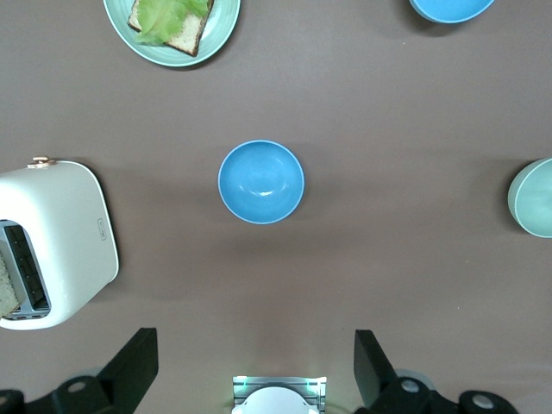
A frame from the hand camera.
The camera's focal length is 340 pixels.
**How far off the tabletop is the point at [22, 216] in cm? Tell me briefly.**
Its height is 16.1 centimetres.

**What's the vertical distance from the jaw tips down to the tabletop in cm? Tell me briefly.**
I'd estimate 41.8 centimetres.

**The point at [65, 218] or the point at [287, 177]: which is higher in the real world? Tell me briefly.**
The point at [65, 218] is higher.

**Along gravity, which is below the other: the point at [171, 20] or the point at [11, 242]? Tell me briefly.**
The point at [171, 20] is lower.

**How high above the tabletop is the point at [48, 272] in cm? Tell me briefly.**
Its height is 15.8 centimetres.

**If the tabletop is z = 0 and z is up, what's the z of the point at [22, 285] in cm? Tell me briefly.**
Its height is 14.6 centimetres.

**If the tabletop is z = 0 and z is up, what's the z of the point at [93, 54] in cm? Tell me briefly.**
It's 0.0 centimetres up.

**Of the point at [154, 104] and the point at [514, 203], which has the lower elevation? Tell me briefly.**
The point at [154, 104] is lower.

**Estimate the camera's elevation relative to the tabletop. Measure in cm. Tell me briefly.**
It's 55.5 centimetres up.

